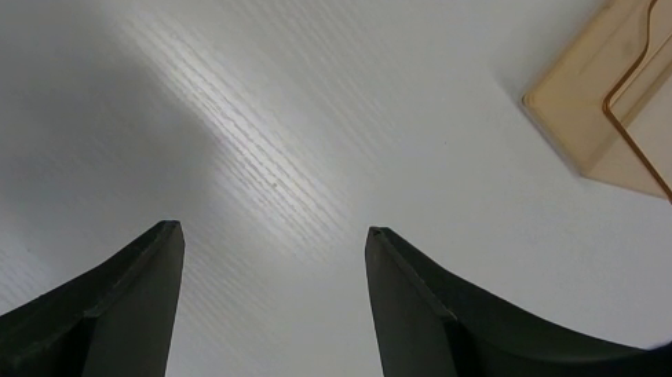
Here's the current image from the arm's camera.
- Is the translucent amber plastic box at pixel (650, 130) left or right of the robot hand?
- right
- How far must I push the gripper forward so the fingertips line up with the translucent amber plastic box, in centimeters?
- Estimated 15.5 cm.
